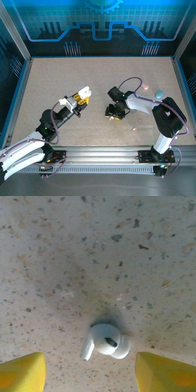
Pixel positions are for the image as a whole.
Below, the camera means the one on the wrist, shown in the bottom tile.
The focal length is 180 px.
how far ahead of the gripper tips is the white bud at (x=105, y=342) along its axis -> 0.8 cm
